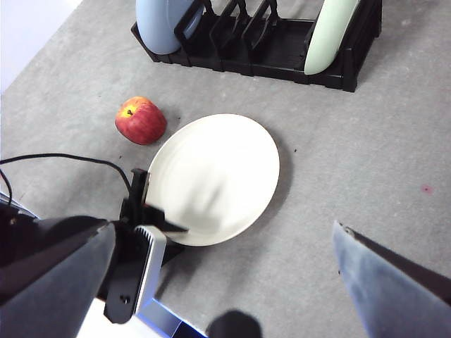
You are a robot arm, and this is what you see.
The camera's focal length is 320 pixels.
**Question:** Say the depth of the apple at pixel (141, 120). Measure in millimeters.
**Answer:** 488 mm.

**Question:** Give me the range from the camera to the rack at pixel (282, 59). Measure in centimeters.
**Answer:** 50.8 cm.

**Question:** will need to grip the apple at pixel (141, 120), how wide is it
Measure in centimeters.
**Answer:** 7.7 cm.

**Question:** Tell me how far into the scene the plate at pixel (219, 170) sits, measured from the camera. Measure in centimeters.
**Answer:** 46.2 cm.

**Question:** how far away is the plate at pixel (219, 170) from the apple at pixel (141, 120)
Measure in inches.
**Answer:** 5.7 in.

